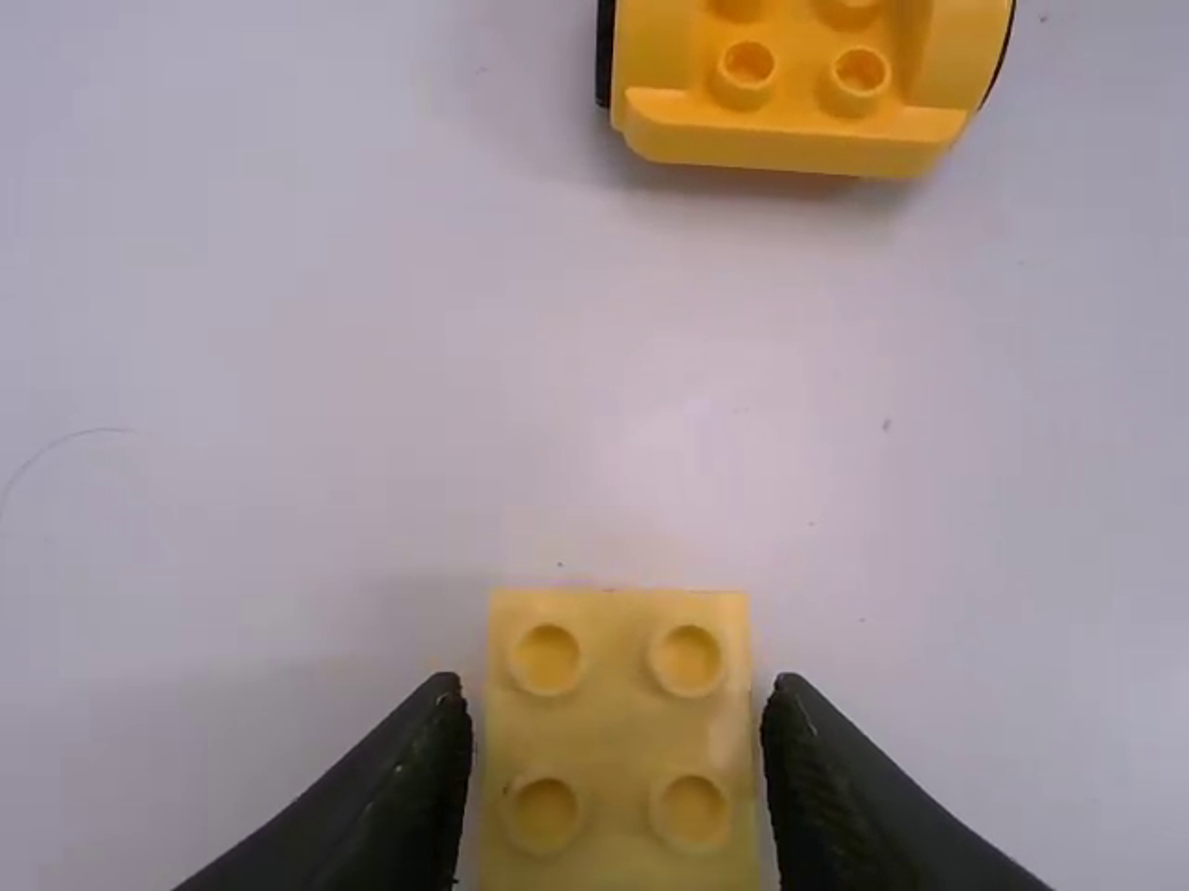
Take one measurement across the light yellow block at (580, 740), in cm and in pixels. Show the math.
Actual size ≈ 3.3 cm
Endpoints: (485, 740), (751, 740)
Size in pixels = 751 - 485 = 266 px
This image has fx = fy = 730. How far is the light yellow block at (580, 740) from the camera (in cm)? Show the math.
Depth = focal length * actual size / size in pixels = 730 * 3.3 / 266 = 9.1 cm
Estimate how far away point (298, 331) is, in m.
0.12
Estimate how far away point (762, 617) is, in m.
0.11
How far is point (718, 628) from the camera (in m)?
0.09
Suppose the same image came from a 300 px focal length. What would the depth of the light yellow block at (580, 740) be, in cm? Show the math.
Depth = focal length * actual size / size in pixels = 300 * 3.3 / 266 = 3.7 cm
